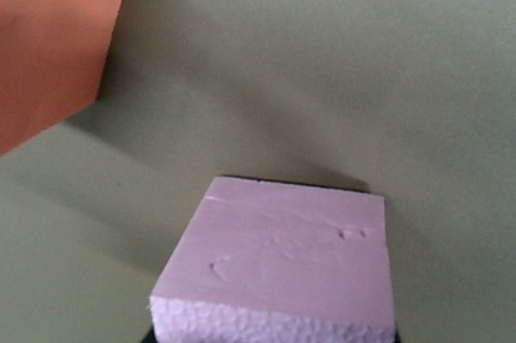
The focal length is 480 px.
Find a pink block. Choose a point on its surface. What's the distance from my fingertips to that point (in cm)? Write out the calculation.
Where the fingertips would meet: pixel (278, 339), depth ~ 16.4 cm
Pink block: pixel (272, 297), depth ~ 12.1 cm
Ahead = object depth - fingertip depth = 12.1 - 16.4 = -4.3 cm
Right of the fingertips ~ 0.1 cm
Down from the fingertips ~ -2.7 cm
Distance = sqrt(ahead**2 + right**2 + down**2) = sqrt((-4.3)**2 + 0.1**2 + (-2.7)**2) = 5.1 cm
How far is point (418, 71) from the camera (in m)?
0.153
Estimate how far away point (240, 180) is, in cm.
17.3
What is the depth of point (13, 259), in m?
0.205
